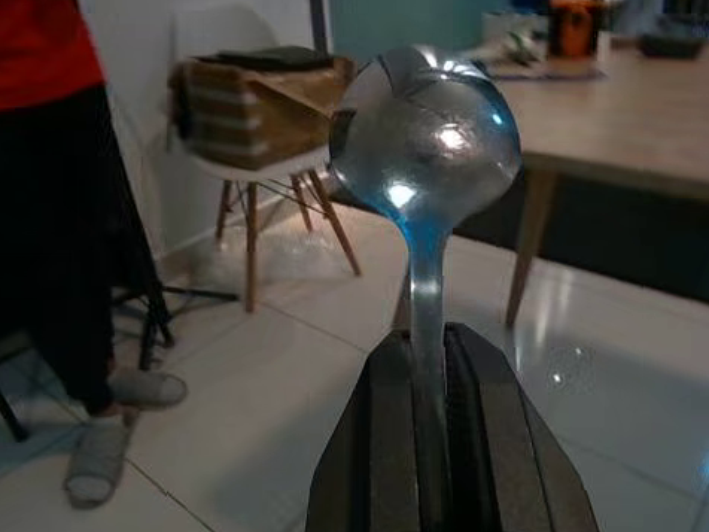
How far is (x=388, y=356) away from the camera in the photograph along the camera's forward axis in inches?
3.56

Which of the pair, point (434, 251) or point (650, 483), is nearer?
point (434, 251)

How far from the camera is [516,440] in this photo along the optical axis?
7.5cm

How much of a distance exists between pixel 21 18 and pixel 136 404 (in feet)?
2.51

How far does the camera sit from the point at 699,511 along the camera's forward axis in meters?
0.98

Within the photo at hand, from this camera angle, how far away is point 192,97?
55.29 inches

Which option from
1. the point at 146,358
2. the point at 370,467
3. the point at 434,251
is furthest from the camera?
the point at 146,358

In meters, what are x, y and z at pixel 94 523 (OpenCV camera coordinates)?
(-0.454, 0.451, 1.052)

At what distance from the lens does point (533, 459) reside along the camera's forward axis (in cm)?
7.3

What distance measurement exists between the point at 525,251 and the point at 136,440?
0.88 metres

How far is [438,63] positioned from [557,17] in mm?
909

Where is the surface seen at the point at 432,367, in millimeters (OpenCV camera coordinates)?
(12, 15, 89)

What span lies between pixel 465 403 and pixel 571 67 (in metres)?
0.92

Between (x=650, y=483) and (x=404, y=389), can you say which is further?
(x=650, y=483)

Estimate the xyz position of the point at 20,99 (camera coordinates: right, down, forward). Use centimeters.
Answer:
(-52.4, -26.1, 94.8)

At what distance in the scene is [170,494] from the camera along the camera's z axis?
109.3cm

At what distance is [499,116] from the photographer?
124 millimetres

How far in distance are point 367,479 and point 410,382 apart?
0.059ft

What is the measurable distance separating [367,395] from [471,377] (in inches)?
0.60

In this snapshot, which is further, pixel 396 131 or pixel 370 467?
pixel 396 131

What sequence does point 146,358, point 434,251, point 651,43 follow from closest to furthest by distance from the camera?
point 434,251
point 651,43
point 146,358

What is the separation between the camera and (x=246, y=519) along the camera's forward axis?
1.03 m

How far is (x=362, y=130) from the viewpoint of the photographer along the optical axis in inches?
4.91
